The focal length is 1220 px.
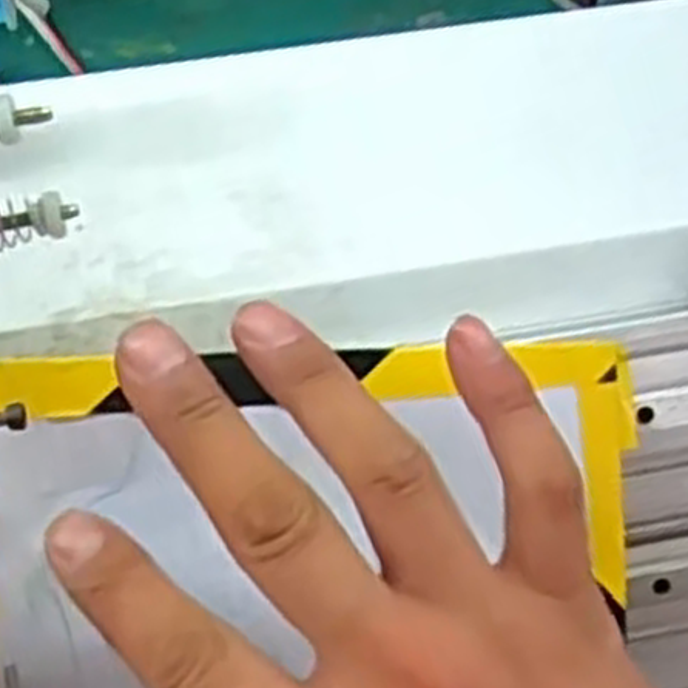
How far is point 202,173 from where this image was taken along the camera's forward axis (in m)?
0.431

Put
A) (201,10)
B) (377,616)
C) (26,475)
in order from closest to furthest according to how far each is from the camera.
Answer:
(377,616), (26,475), (201,10)

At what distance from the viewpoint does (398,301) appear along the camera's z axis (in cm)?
40.8

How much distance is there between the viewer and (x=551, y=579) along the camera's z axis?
0.291 meters

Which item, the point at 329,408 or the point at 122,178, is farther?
the point at 122,178

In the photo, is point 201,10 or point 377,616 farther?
point 201,10

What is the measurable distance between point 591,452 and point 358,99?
163mm

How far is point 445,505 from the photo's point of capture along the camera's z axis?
11.34 inches

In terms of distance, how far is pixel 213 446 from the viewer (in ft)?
0.940

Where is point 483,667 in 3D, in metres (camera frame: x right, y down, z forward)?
(0.031, 0.072, 0.275)

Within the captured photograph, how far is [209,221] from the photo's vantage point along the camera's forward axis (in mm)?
421

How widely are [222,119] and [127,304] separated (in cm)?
8.5

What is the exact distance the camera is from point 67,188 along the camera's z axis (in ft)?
1.393

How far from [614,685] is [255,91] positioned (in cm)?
25.6

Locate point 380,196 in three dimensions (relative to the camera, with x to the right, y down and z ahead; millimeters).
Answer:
(13, -52, 425)

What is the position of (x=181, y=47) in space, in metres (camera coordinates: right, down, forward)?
(-0.087, -0.160, 0.653)

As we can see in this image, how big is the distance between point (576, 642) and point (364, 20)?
1.522 ft

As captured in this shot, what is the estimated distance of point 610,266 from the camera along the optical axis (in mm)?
414

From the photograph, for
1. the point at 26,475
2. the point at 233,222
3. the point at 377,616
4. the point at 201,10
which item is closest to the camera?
the point at 377,616

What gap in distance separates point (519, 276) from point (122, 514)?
15.2 cm

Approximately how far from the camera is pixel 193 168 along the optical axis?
432mm

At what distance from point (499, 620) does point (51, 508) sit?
0.480 ft

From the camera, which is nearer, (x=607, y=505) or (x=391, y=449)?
(x=391, y=449)
